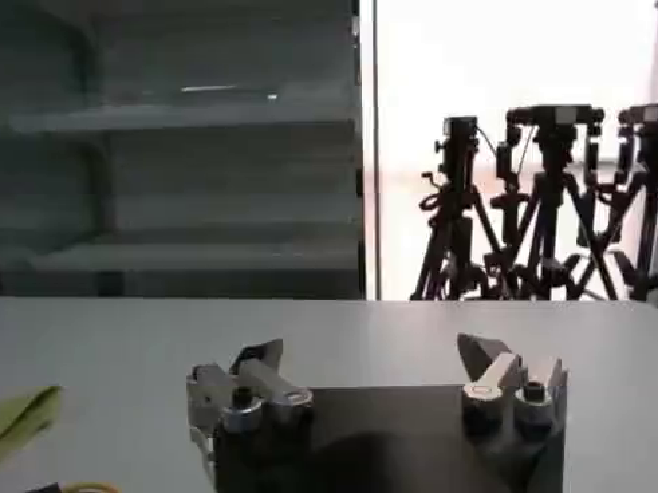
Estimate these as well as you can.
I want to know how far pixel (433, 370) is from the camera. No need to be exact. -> 0.4 m
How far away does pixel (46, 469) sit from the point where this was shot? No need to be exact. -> 0.3 m
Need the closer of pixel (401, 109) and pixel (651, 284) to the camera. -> pixel (651, 284)
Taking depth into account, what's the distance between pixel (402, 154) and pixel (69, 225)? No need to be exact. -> 1.1 m
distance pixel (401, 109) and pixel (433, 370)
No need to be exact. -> 1.2 m
